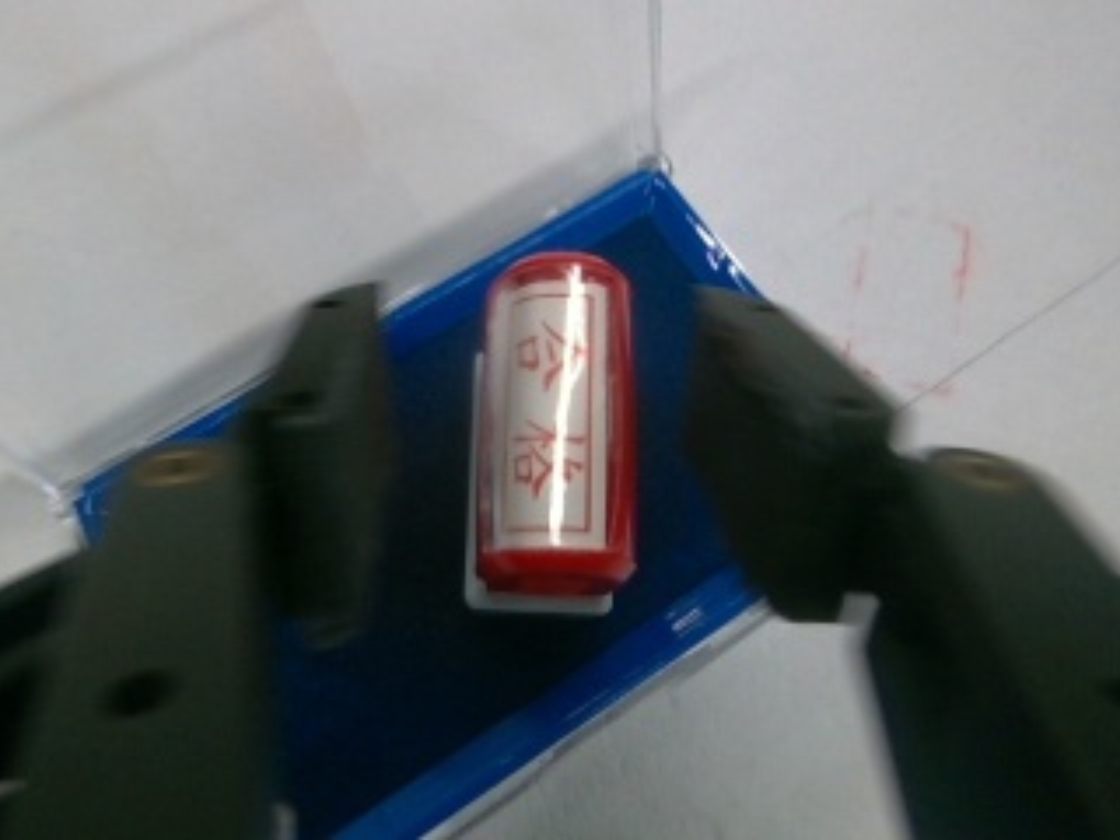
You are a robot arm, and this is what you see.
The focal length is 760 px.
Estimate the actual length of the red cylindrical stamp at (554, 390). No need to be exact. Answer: 5 cm
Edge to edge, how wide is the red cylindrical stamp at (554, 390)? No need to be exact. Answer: 2 cm
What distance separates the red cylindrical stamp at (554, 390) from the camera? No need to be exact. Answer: 10 cm
